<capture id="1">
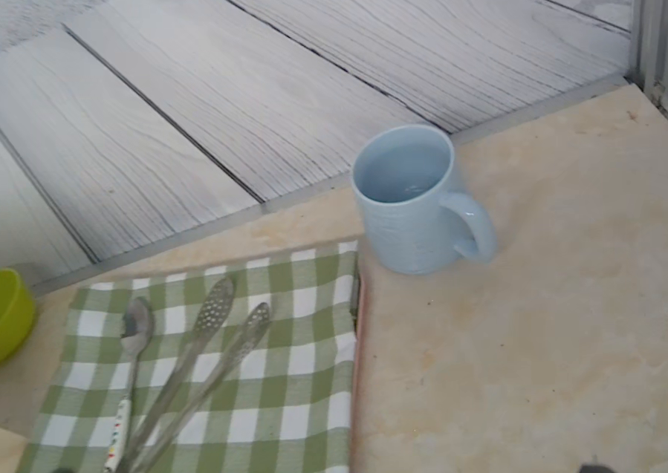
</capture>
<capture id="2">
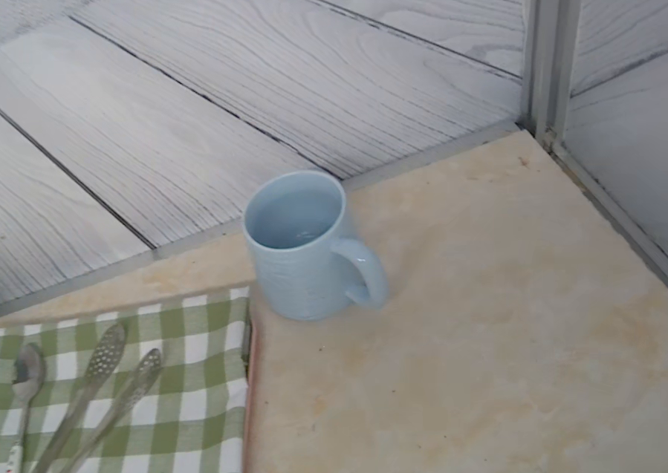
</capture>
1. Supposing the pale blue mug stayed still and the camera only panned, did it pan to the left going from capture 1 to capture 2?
no
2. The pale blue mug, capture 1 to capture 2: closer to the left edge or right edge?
left edge
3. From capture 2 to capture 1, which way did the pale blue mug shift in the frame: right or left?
right
